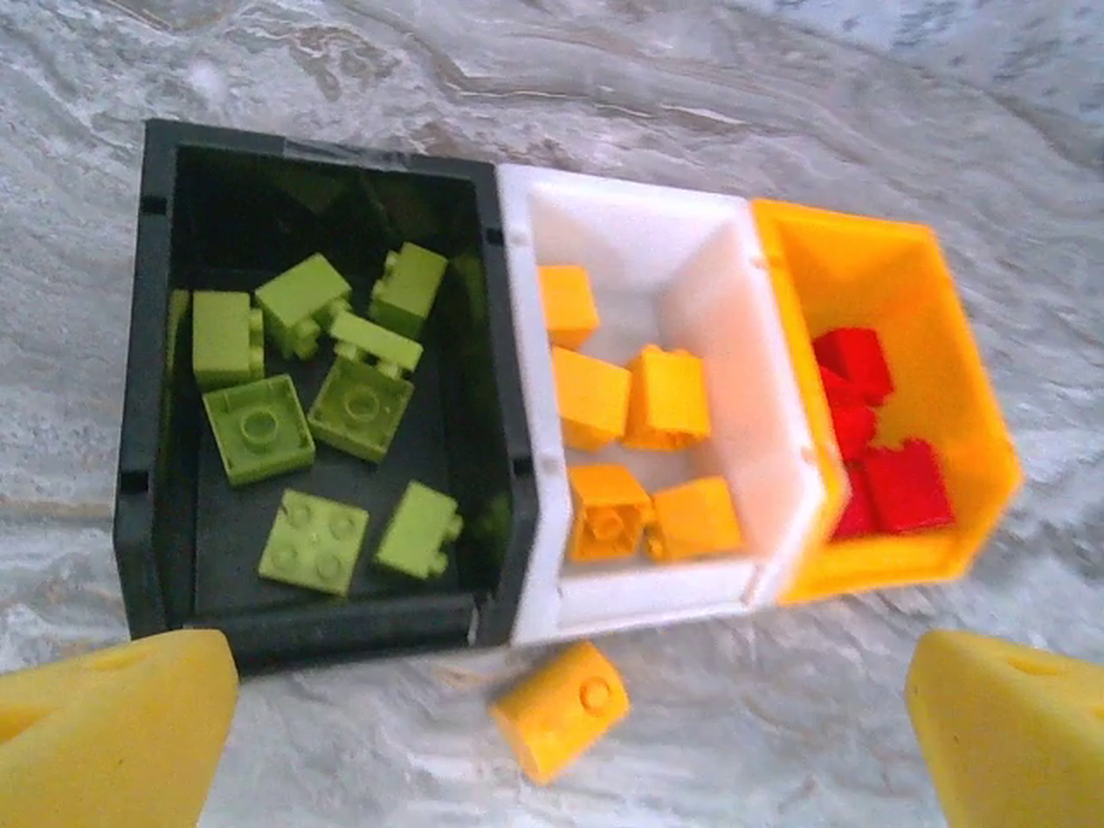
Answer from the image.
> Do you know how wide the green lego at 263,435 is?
approximately 1.3 inches
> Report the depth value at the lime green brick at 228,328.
approximately 9.8 inches
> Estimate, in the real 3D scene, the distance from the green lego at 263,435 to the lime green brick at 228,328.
approximately 1.6 inches
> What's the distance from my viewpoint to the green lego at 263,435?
approximately 10.0 inches
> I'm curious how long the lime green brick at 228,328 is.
approximately 1.4 inches
